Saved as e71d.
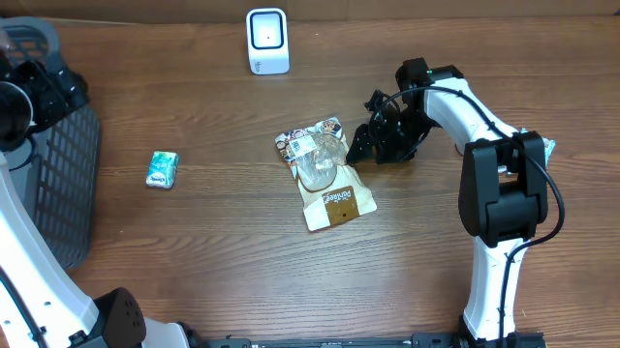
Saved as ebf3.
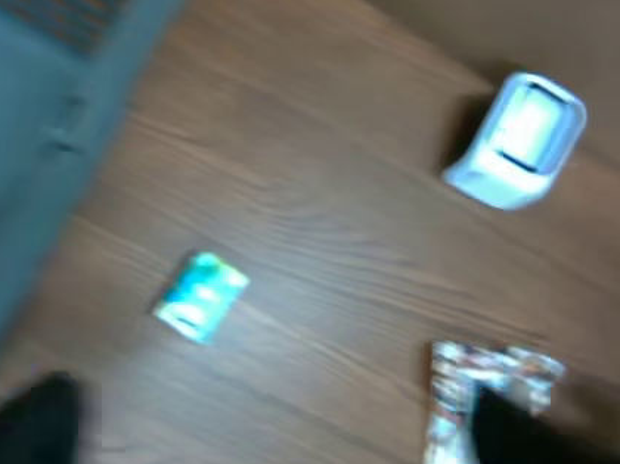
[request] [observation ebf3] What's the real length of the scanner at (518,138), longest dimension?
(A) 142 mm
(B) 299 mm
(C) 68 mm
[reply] A
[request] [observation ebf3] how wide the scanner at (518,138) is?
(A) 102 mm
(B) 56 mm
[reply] A
